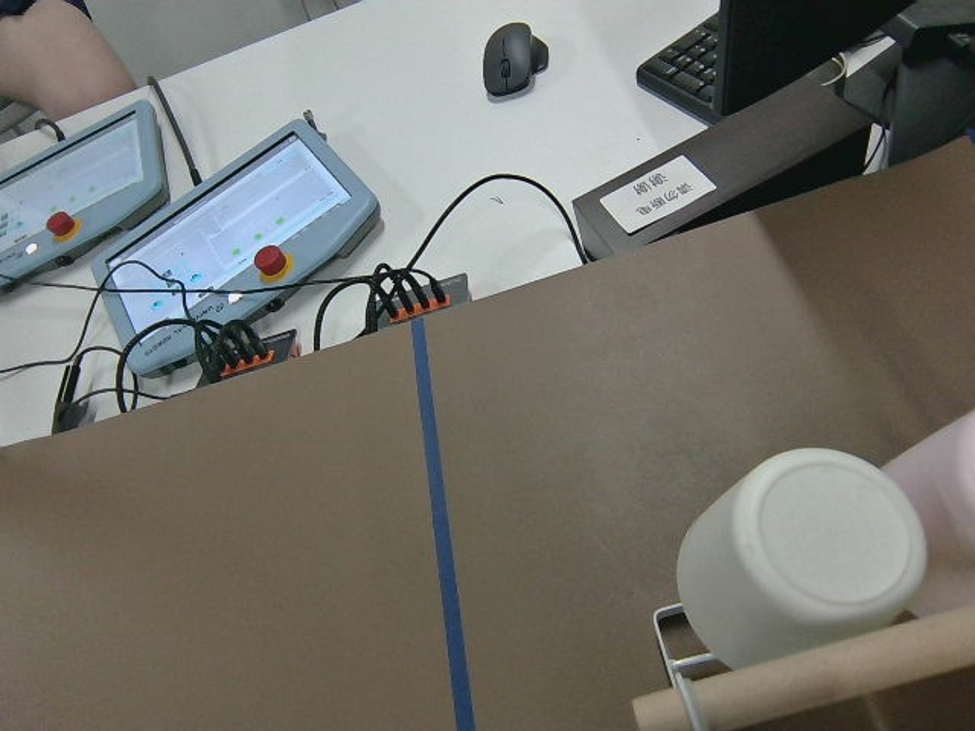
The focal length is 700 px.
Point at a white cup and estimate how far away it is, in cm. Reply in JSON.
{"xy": [803, 559], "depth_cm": 21.6}
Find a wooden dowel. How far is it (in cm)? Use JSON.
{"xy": [933, 646], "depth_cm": 18.3}
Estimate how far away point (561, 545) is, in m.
0.40
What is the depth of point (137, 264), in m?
0.78
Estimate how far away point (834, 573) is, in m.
0.21
